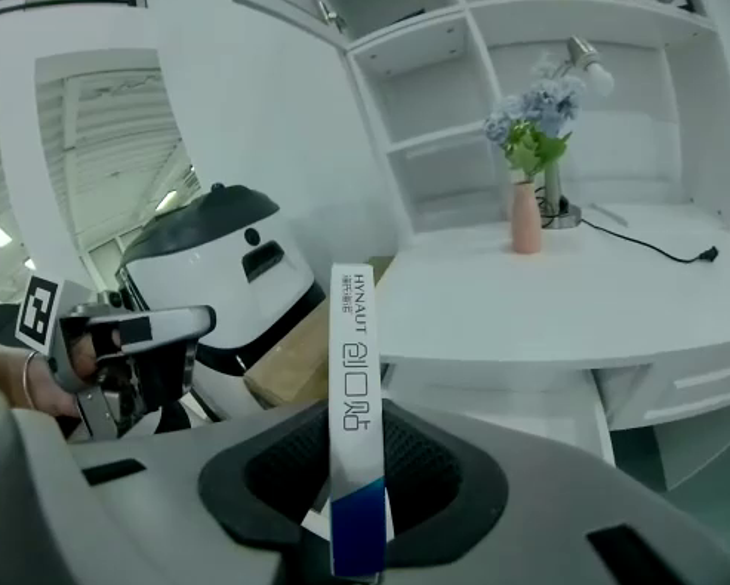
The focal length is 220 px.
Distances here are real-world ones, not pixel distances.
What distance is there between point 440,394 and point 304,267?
1.972 ft

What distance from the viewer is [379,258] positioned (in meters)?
0.811

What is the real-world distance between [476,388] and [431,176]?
2.021ft

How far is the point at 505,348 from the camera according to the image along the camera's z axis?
0.223m

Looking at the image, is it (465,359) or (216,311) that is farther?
(216,311)

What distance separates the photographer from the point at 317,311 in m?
0.578

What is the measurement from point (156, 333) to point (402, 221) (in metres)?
0.533

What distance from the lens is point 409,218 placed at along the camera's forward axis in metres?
0.561

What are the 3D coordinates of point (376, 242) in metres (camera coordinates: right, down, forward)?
(0.047, -0.198, 0.866)

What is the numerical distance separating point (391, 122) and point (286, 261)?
52.8 centimetres

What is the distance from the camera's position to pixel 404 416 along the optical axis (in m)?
0.085

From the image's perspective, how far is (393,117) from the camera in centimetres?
58.1

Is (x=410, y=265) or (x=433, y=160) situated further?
(x=433, y=160)

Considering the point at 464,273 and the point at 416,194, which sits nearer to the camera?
the point at 464,273

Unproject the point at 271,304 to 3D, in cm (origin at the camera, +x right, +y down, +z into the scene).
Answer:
(-27.2, 3.5, 62.2)

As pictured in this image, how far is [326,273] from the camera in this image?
1.053m

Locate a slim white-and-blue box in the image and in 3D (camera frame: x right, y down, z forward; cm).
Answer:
[350,359], at (-0.7, 3.1, 10.1)

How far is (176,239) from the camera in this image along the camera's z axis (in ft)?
1.385
